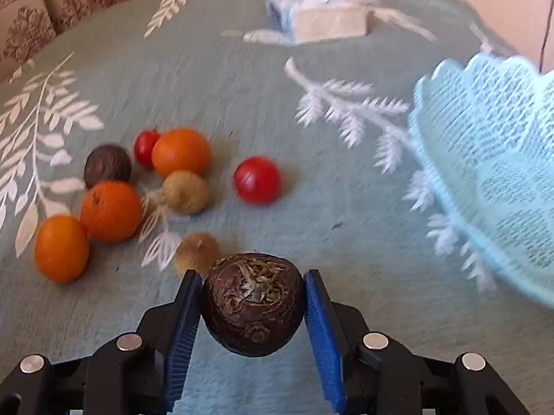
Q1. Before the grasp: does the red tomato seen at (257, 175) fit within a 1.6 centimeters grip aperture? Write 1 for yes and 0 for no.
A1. 0

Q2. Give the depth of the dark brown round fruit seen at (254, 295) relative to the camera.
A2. Approx. 10.5 centimeters

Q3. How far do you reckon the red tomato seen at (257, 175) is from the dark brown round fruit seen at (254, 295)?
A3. Approx. 9.6 centimeters

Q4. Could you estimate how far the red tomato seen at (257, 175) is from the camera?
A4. Approx. 19.0 centimeters

